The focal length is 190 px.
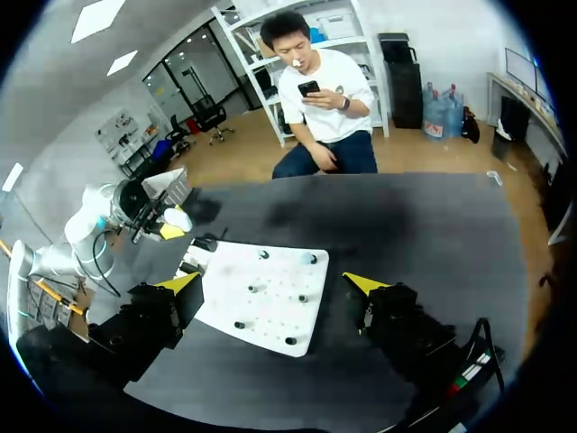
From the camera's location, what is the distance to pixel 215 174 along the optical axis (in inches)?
89.73

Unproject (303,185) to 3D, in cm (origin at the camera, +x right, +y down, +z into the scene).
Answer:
(5.4, -5.3, 40.2)

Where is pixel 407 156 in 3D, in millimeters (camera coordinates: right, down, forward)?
(1095, -457, 1309)

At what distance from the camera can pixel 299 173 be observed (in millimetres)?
937

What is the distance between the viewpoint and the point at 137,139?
330.1 centimetres

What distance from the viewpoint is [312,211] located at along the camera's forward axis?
1.137ft

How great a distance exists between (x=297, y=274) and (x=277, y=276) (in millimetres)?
33

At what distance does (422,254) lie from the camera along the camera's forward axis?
212mm

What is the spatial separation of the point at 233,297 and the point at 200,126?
328.5cm

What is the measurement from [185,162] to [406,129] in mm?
3399

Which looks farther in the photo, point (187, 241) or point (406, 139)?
point (406, 139)

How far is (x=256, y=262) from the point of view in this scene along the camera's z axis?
1.012ft

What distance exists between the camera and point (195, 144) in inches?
141.80

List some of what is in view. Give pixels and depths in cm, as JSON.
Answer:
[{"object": "board", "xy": [271, 297], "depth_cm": 25.7}]

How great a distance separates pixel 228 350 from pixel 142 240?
492mm

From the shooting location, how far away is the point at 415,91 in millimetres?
1197

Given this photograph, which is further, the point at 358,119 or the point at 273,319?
the point at 358,119

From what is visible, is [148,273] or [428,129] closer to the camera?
[148,273]
